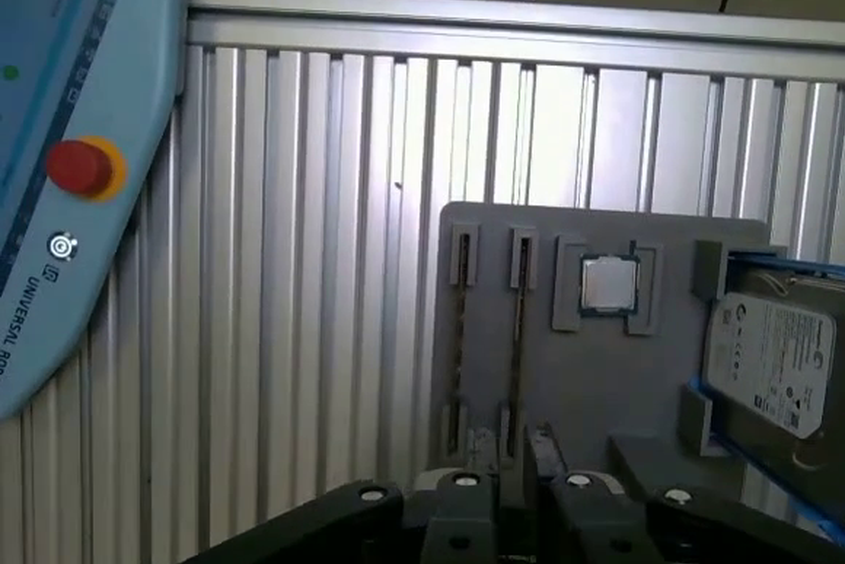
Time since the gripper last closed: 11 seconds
[request] Before the grasp: does the square silver chip at (609,283) fit within a 3 inches grip aperture?
[reply] Yep
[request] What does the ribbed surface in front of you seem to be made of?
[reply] Metal, probably aluminium.
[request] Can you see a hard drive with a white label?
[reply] Yes, on the right.
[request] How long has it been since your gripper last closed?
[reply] It has been 11 seconds since my gripper last closed.
[request] Need depth of the square silver chip at (609,283) from the camera. Reply in plain English.
[reply] In this image, the depth of the square silver chip at (609,283) is roughly 14 inches.
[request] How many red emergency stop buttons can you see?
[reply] There is one red emergency stop button.
